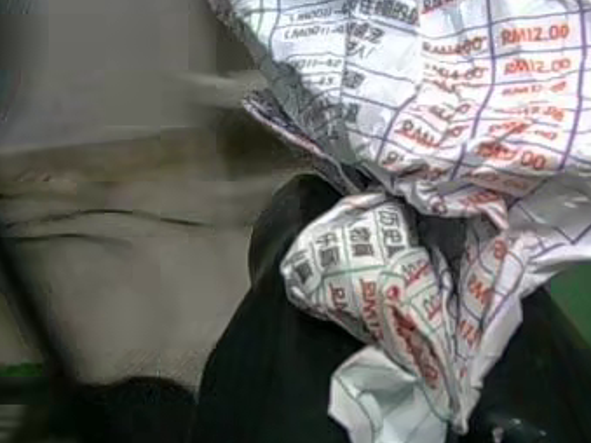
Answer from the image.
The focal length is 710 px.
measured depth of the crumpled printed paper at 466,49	6.7 cm
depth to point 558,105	6.3 cm
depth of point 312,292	6.4 cm
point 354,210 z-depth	6.6 cm
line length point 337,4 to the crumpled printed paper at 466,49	1.5 cm
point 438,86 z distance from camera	6.7 cm
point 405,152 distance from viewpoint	6.4 cm
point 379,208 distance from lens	6.5 cm
